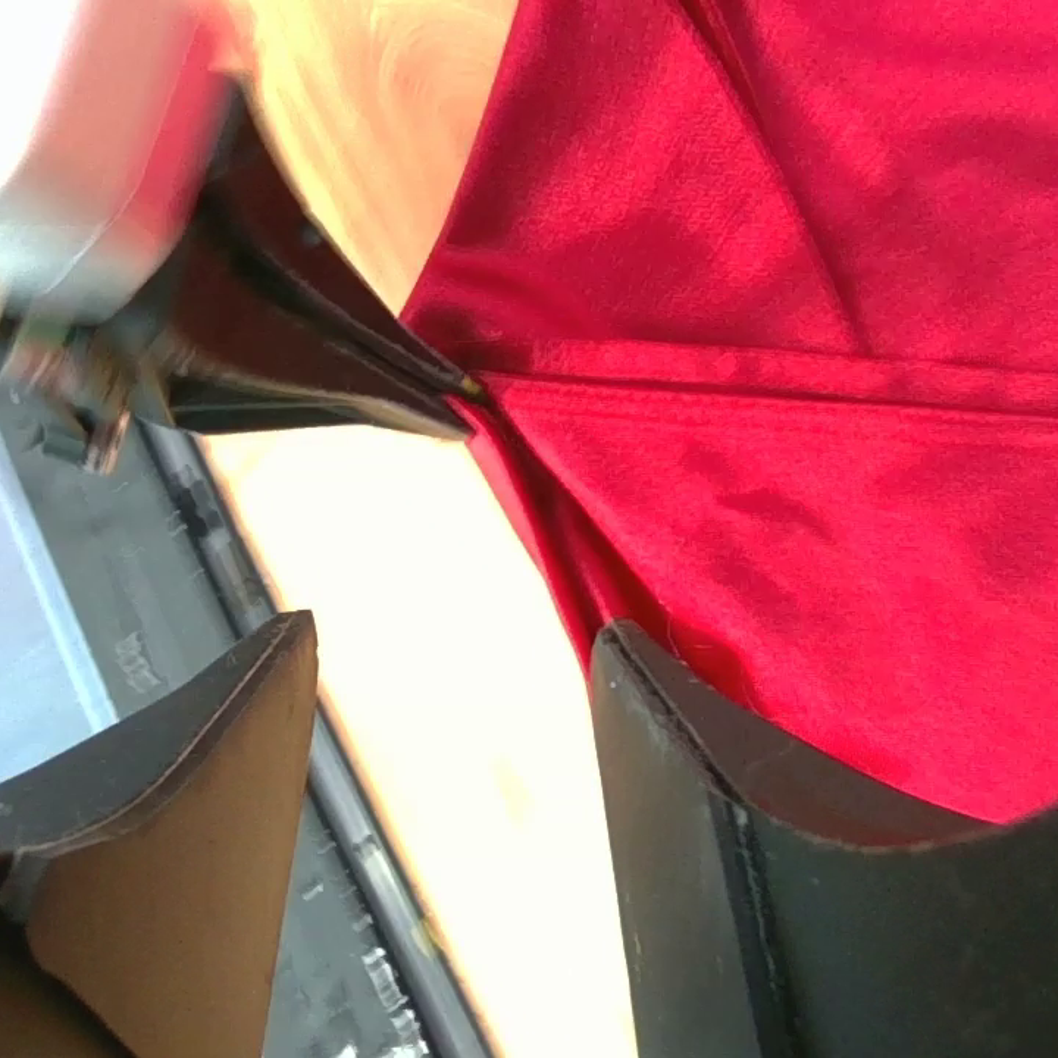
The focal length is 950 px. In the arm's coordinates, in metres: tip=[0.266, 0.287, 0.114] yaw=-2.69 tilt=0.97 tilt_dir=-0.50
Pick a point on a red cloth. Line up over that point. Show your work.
Red cloth: at (911, 288)
Going straight down, the gripper lands at: (723, 550)
Offset right in the picture ≈ 0.039 m
Offset up in the picture ≈ 0.058 m
Picture right, in the arm's axes = (cos(yaw), sin(yaw)) = (cos(-2.69), sin(-2.69)) = (-0.900, -0.436)
Picture up, in the arm's axes = (-sin(yaw), cos(yaw)) = (0.436, -0.900)
Move = offset right × picture right + offset up × picture up = 0.039 × (-0.900, -0.436) + 0.058 × (0.436, -0.900) = (-0.010, -0.069) m
Goal = tip + move = (0.266, 0.287) + (-0.010, -0.069) = (0.256, 0.218) m
Length of the move = √((-0.010)² + (-0.069)²) = 0.070 m
Lined up before the move (within 0.02 m)? 0.070 ≥ 0.02, so no
